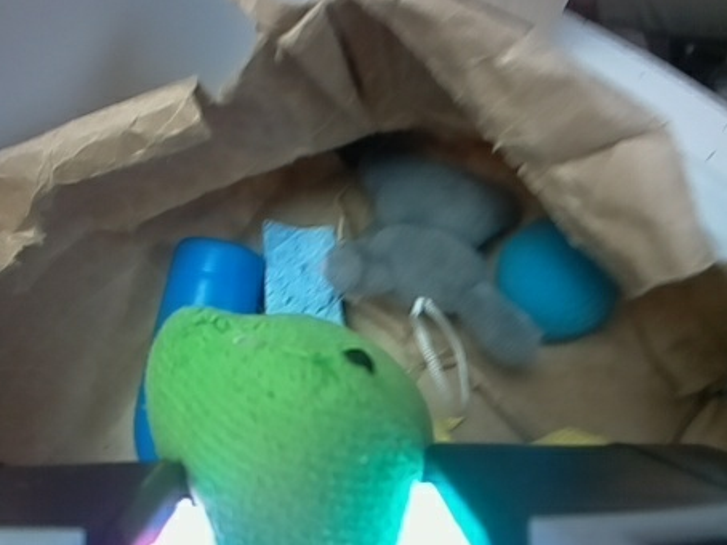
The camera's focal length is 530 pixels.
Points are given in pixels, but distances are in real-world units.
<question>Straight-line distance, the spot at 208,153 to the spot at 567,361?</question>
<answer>142 mm</answer>
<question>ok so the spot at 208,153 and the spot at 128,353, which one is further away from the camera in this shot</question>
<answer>The spot at 128,353</answer>
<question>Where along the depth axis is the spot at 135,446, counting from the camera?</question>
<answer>177 mm</answer>
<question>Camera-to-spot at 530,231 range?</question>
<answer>185 mm</answer>
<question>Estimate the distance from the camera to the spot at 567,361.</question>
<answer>197 mm</answer>
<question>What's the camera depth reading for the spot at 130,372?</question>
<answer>186 mm</answer>
